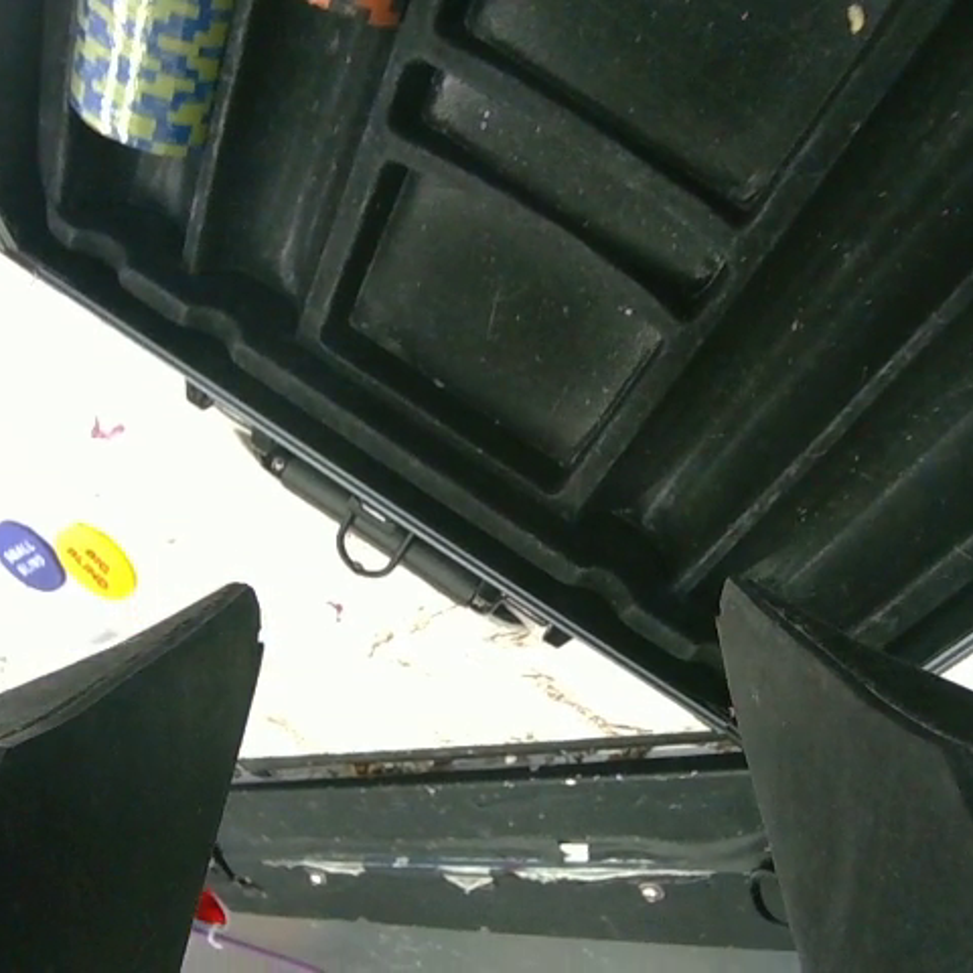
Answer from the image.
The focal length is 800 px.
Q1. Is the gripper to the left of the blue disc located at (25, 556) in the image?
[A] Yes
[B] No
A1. B

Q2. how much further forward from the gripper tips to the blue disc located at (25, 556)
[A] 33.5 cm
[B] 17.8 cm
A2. B

